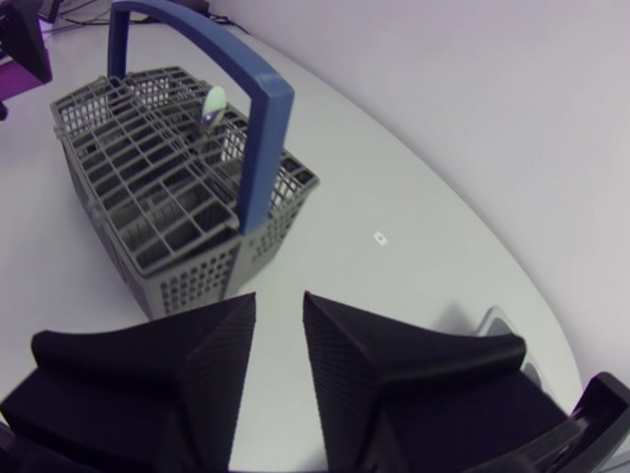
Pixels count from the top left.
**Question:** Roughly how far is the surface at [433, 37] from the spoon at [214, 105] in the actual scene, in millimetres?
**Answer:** The distance is about 468 mm.

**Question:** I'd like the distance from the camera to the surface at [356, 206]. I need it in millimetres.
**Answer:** About 406 mm.

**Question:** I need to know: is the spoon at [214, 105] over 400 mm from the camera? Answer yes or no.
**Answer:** No

